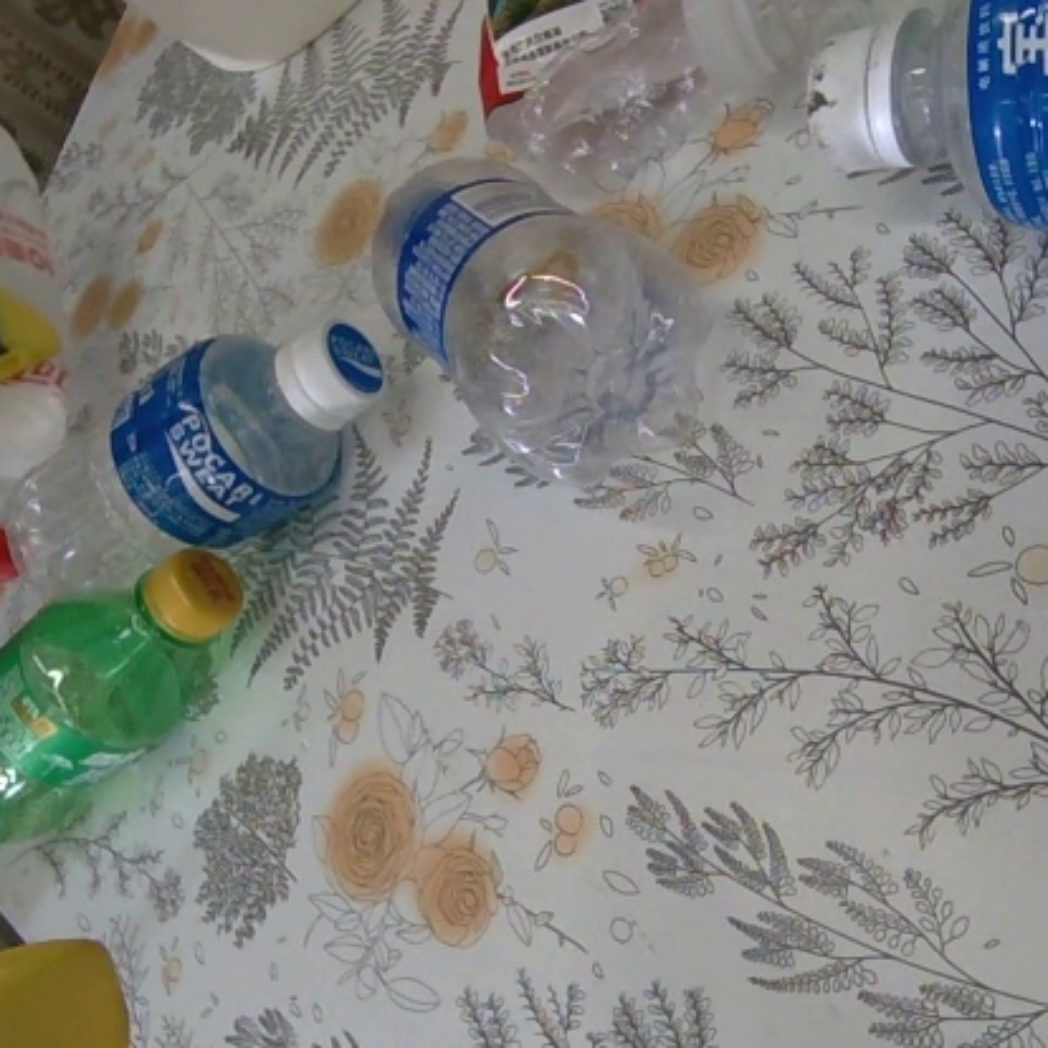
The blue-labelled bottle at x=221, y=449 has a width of 60 millimetres.
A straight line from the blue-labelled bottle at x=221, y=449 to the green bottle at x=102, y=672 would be 90 millimetres long.
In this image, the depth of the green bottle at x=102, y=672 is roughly 335 millimetres.
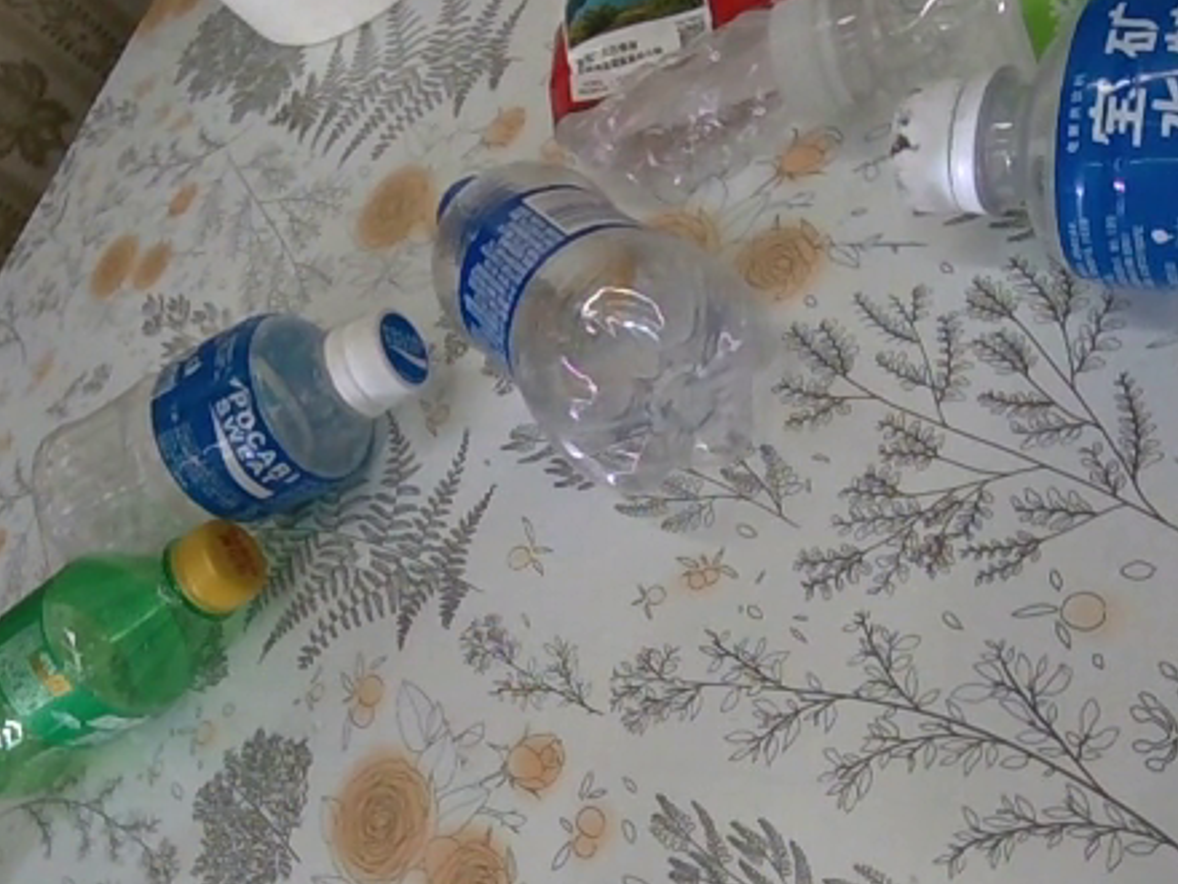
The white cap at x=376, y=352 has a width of 33 millimetres.
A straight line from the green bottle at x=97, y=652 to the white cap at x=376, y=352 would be 139 millimetres long.
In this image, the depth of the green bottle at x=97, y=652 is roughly 353 millimetres.
